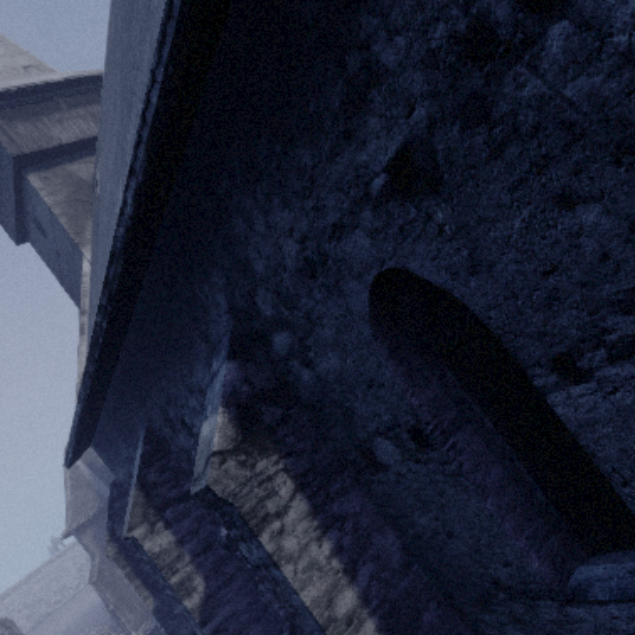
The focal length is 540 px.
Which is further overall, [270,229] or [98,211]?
[98,211]

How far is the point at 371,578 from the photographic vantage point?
4631 mm

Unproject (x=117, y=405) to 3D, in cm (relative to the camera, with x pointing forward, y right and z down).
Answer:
(935, -345, 156)

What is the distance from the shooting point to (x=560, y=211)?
8.39 feet

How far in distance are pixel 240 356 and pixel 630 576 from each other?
3609mm

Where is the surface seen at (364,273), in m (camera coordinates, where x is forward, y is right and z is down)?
(3.65, 0.32, -0.27)

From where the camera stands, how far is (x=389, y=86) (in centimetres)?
294

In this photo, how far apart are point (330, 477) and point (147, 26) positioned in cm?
448

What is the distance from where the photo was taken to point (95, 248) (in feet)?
40.2

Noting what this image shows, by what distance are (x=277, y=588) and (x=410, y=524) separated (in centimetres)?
135

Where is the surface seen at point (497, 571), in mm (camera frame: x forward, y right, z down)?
(4060, 1460, 2061)

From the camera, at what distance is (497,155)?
2.67m

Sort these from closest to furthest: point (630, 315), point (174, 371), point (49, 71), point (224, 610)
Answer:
point (630, 315)
point (174, 371)
point (224, 610)
point (49, 71)

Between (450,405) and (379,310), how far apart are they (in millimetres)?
941

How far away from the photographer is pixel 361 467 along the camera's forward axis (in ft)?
15.7

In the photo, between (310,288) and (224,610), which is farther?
(224,610)

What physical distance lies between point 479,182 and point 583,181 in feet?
1.69

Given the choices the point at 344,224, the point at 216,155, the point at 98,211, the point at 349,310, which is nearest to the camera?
the point at 344,224

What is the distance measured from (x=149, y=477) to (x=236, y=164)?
5.89m

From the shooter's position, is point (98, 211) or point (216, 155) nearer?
point (216, 155)

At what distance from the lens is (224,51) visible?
3.68 metres

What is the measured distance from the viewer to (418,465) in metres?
4.17

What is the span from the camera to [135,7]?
670 cm
